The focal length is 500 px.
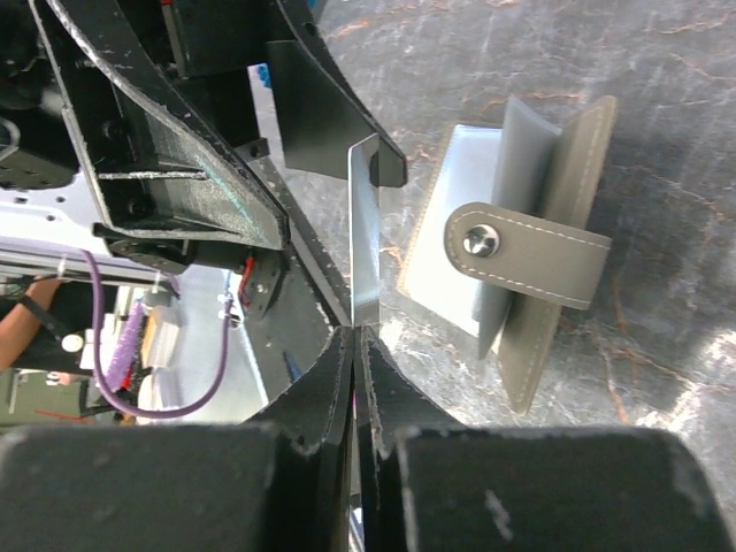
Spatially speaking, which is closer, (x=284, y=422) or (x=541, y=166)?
(x=284, y=422)

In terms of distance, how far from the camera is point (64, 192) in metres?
0.422

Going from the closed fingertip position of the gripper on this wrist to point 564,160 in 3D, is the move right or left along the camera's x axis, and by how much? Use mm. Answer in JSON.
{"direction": "right", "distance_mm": 73}

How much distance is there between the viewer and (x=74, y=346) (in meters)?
1.319

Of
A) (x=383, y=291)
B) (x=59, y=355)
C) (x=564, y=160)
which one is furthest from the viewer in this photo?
(x=59, y=355)

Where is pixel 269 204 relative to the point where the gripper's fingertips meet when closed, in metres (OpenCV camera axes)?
(-0.028, -0.041, 0.010)

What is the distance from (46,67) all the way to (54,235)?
23.5 cm

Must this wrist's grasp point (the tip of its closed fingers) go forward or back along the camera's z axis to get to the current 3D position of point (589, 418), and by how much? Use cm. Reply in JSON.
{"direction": "forward", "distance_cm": 4.4}

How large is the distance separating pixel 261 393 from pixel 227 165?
341mm

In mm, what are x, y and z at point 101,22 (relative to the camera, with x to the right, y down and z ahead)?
(-87, -83, 159)

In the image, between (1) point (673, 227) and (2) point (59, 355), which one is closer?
(1) point (673, 227)

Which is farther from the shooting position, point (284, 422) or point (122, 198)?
point (122, 198)

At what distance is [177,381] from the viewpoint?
75.7 cm

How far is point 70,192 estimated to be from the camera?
424 millimetres

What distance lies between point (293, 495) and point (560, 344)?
0.188 meters

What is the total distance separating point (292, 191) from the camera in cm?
48.2

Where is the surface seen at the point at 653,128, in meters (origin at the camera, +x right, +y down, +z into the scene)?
(0.108, -0.056, 0.188)

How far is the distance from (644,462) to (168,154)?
17.8 centimetres

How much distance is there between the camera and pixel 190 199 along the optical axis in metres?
0.180

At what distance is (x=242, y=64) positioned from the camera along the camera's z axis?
22.2cm

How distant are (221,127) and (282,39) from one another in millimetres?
48

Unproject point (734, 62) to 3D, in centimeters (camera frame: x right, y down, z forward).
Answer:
(12.3, -7.2, 16.8)

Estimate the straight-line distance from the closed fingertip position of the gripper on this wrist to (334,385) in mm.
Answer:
55

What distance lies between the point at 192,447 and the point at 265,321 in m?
0.454

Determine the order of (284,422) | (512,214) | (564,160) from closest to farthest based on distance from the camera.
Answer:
(284,422)
(512,214)
(564,160)

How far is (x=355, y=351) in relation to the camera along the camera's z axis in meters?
0.119

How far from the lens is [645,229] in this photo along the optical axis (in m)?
0.185
